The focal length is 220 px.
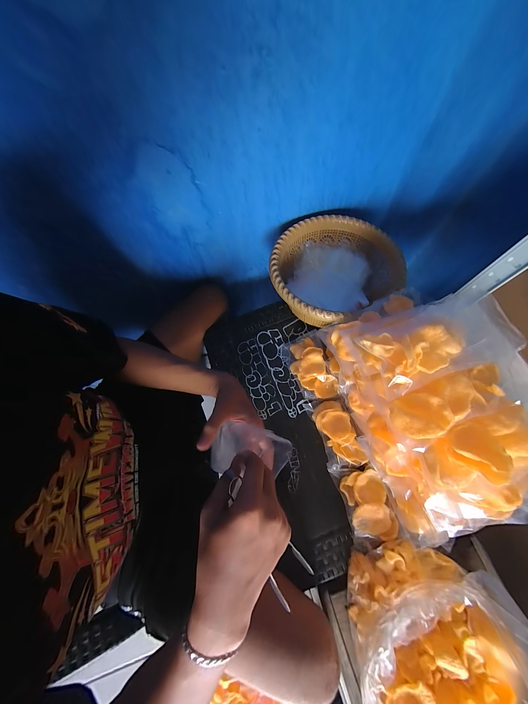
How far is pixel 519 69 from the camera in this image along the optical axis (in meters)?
0.377

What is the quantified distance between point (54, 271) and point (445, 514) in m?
0.730

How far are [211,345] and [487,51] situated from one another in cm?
67.9

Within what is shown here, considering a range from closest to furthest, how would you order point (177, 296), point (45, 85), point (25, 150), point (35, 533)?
point (35, 533)
point (45, 85)
point (25, 150)
point (177, 296)

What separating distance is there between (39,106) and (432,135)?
2.103 feet

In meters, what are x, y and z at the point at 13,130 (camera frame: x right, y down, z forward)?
(-0.297, -0.262, 0.266)

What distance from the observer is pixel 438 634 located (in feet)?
1.039

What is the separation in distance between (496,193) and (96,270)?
3.272ft

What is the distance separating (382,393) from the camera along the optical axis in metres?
0.317

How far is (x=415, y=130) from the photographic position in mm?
434

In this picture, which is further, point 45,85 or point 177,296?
point 177,296

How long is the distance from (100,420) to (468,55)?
767 millimetres

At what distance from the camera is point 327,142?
15.25 inches

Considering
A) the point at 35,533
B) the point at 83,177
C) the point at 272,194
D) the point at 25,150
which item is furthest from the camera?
the point at 272,194

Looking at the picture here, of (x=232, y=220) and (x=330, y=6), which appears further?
(x=232, y=220)

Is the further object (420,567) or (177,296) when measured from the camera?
(177,296)

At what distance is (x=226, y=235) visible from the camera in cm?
50.0

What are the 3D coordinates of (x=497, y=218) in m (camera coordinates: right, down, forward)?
(0.672, -0.385, 0.645)

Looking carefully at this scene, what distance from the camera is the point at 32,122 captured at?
26.4 centimetres

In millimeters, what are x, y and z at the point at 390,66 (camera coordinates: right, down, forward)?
(189, -426, 335)

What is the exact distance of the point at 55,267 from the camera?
427 mm

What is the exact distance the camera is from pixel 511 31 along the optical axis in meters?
0.331

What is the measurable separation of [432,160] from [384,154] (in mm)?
127
